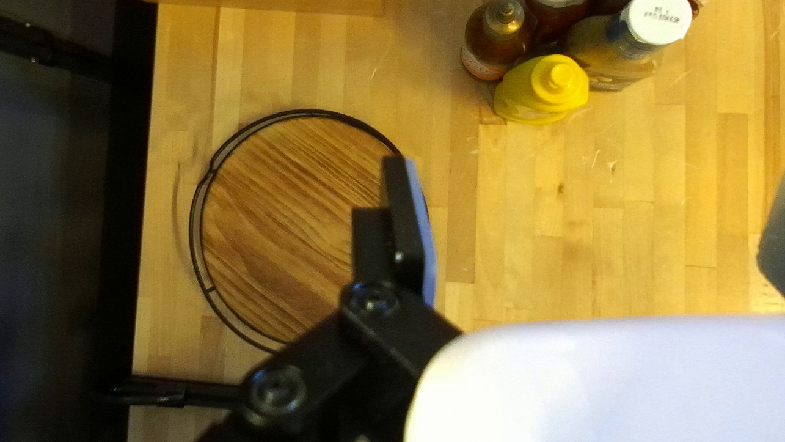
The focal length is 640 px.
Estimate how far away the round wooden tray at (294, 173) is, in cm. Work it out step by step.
True size ≈ 24.0 cm
Opposite edges: (234, 330), (322, 111)
Size in pixels = √((322 − 234)² + (330 − 111)²) = 236 px
Distance = focal length × true size ÷ size in pixels = 640 × 24.0 ÷ 236 = 65.1 cm
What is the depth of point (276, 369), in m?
0.097
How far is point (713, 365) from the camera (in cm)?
7.4
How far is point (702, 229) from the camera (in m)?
0.617
